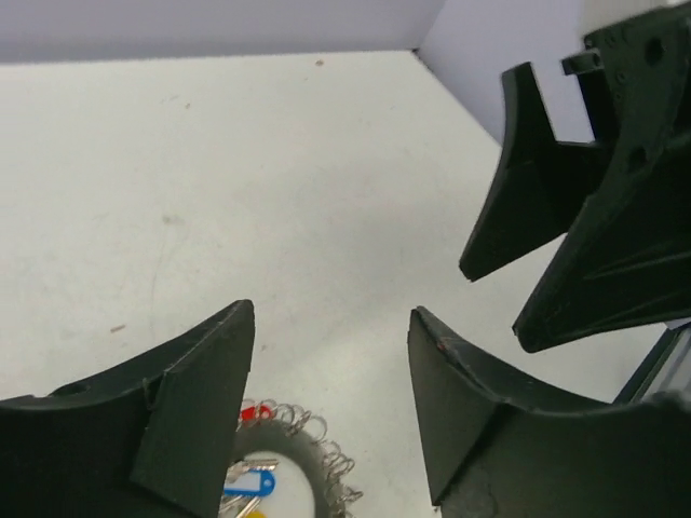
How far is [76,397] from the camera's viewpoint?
6.6 cm

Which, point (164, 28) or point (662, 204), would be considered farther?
point (164, 28)

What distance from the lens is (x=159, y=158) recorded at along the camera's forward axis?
1.573ft

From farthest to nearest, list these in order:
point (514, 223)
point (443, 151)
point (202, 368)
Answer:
point (443, 151)
point (514, 223)
point (202, 368)

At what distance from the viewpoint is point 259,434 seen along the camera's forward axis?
0.360m

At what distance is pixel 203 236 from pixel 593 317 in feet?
1.234

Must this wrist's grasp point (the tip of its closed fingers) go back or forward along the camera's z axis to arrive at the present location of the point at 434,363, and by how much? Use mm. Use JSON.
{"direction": "back", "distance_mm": 48}

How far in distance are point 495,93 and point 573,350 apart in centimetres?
51.9

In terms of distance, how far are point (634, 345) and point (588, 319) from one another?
0.576m

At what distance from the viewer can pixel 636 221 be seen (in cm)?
15.2

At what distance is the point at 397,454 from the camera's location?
39.6 cm

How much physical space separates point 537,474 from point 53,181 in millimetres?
489

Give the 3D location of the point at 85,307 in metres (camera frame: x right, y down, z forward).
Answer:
(-0.222, 0.037, 0.363)

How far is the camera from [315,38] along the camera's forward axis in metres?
0.726

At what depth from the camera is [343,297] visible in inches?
18.55

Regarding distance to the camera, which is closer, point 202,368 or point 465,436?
point 465,436

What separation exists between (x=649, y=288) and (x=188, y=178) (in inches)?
17.59

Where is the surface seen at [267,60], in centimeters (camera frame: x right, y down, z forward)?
(-11.9, -31.7, 66.0)

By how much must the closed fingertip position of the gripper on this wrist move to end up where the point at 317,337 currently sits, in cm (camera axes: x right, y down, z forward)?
(-2.1, 5.7, 28.2)

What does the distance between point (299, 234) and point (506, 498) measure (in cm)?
44.5

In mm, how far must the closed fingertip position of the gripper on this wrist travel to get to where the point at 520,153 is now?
133

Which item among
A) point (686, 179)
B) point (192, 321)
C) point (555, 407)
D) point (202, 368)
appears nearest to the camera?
point (555, 407)

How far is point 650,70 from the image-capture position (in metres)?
0.136

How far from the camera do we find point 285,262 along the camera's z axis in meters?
0.467

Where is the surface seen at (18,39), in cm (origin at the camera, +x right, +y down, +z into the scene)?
(-37.0, -25.6, 48.0)

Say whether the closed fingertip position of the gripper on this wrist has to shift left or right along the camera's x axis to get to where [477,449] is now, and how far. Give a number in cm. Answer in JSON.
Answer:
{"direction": "right", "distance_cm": 2.7}

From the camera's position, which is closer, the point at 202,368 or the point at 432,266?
the point at 202,368
